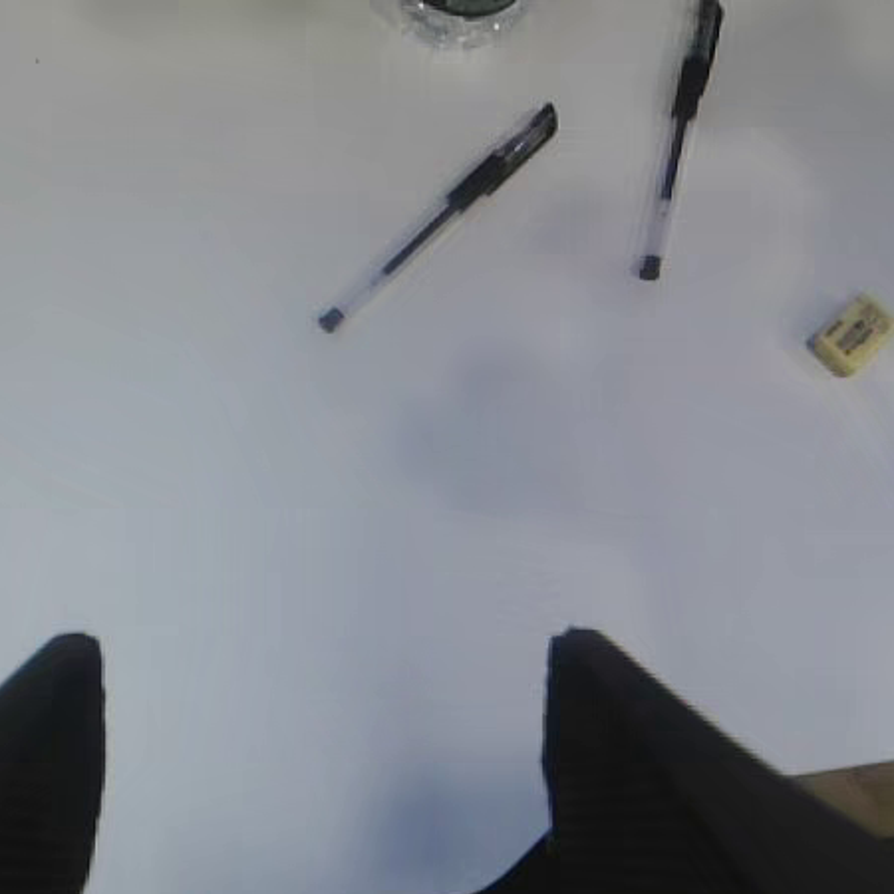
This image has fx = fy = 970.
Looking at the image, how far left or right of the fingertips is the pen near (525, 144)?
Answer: 9.4 cm right.
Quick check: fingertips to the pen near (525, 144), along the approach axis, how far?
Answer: 36.0 cm.
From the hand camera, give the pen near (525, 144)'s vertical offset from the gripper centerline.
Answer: 4.0 cm up.
